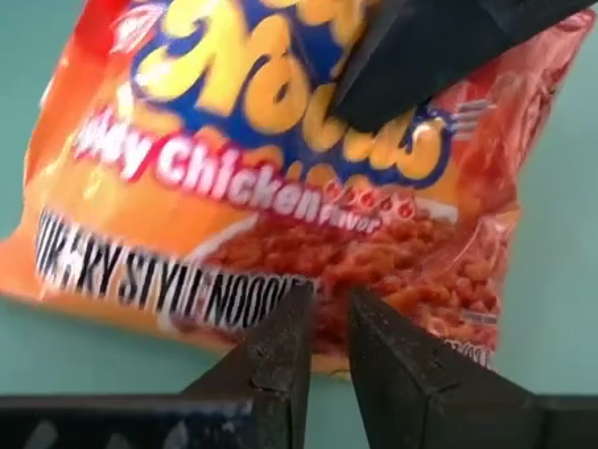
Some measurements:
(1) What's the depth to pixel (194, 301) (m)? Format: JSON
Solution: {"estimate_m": 0.094}
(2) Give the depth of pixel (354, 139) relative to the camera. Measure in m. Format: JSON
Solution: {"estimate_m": 0.097}
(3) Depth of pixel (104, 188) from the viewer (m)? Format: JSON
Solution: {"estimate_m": 0.090}
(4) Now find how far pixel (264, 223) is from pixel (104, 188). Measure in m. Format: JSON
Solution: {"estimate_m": 0.035}
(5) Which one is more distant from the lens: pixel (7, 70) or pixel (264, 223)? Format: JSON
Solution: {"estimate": "pixel (7, 70)"}
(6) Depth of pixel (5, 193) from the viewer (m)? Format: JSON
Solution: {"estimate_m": 0.110}
